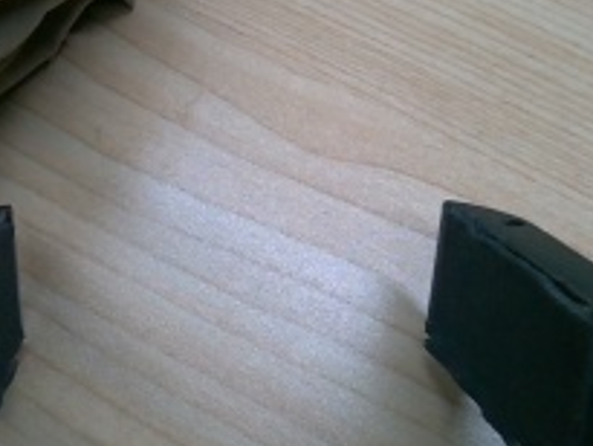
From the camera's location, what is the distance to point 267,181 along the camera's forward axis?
12.1 centimetres

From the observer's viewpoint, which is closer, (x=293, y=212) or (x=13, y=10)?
(x=13, y=10)

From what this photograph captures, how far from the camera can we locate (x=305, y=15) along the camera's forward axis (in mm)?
144

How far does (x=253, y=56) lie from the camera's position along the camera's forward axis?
0.136 meters

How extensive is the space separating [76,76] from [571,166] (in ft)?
0.331

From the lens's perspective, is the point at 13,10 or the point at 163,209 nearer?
the point at 13,10

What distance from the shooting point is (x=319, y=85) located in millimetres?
135

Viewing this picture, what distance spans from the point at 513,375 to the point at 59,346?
0.067 meters

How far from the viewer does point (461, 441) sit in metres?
0.105

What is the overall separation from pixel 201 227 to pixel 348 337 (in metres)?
0.032

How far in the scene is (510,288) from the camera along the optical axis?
0.079 metres

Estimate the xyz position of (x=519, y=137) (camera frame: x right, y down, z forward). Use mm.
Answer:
(44, -17, 136)

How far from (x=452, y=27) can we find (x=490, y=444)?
0.089 metres

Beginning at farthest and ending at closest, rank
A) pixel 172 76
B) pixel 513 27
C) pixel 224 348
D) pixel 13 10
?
1. pixel 513 27
2. pixel 172 76
3. pixel 224 348
4. pixel 13 10

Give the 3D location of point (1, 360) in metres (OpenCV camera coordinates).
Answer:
(-0.039, 0.019, 0.079)

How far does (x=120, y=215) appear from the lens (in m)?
0.112

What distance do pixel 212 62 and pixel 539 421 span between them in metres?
0.092

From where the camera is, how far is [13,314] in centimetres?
8.9

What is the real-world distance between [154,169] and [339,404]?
0.053 metres

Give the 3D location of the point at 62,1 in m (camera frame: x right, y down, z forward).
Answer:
(-0.042, -0.040, 0.107)

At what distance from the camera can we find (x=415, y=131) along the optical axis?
0.133 meters

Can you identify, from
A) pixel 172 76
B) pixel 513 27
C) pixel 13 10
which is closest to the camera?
pixel 13 10

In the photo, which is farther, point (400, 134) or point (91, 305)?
point (400, 134)
